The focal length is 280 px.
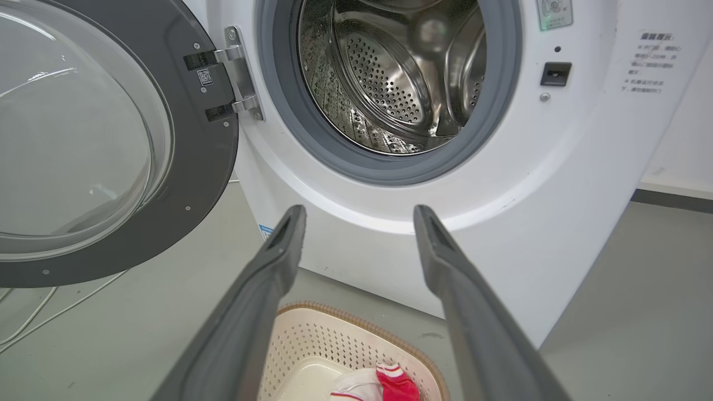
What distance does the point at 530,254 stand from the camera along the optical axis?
365 millimetres

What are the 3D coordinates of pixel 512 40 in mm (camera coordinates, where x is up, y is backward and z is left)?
(153, -260, -154)

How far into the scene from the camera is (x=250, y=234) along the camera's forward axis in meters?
0.877

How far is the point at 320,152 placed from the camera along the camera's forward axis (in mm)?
466

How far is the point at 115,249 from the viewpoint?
1.331ft

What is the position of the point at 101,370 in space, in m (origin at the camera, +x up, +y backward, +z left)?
(-0.372, -0.563, 0.543)

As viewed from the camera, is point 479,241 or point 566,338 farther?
point 566,338

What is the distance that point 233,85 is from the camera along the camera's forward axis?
42.1cm

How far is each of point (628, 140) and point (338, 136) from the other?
36.9cm

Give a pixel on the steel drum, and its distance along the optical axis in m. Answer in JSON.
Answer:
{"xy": [389, 73], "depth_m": 0.700}

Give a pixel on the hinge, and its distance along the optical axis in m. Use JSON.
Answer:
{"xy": [239, 73], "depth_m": 0.420}

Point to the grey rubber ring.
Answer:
(334, 161)

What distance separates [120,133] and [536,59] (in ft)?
1.589

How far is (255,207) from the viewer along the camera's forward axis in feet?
2.017

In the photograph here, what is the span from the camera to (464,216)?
39.2 cm

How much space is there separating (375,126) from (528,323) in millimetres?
545

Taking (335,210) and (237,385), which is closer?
(237,385)

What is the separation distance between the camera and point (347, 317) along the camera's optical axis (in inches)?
17.43

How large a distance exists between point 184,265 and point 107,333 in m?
0.226

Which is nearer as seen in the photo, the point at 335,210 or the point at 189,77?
the point at 189,77
